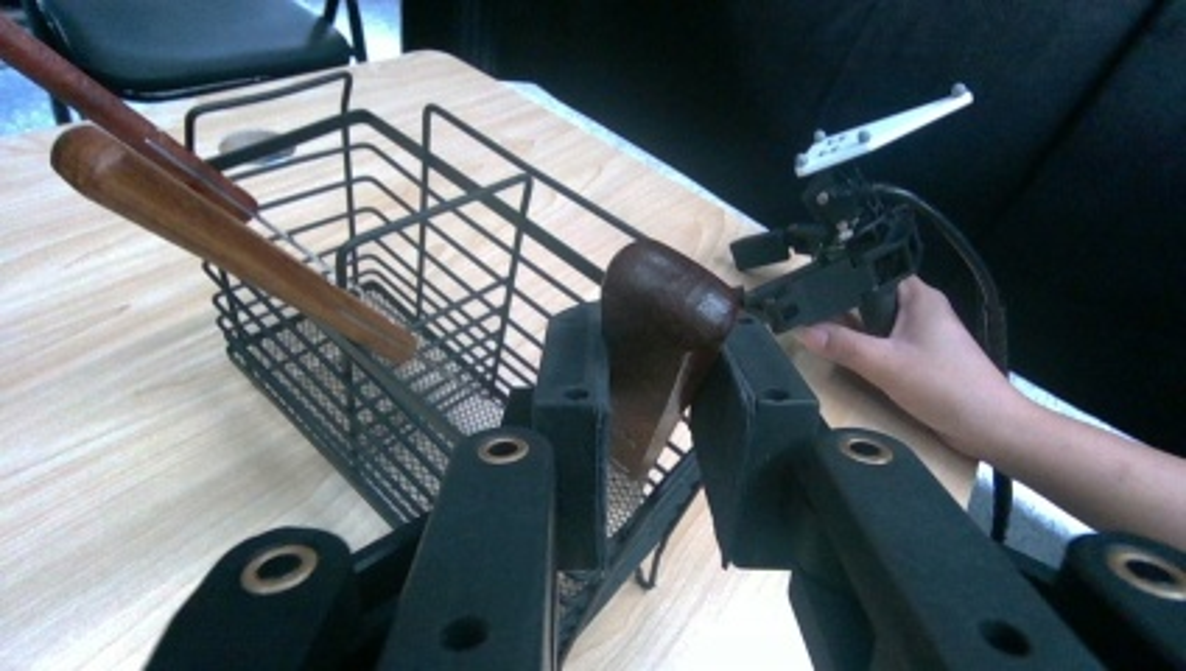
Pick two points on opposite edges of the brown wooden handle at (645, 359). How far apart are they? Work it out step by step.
Real size ≈ 1.7 cm
Opposite edges: (601, 334), (696, 388)
Apparent size = √((696 - 601)² + (388 - 334)²) = 109 px
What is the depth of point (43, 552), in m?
0.229
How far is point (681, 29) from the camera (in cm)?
127.5
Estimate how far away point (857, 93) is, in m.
1.105
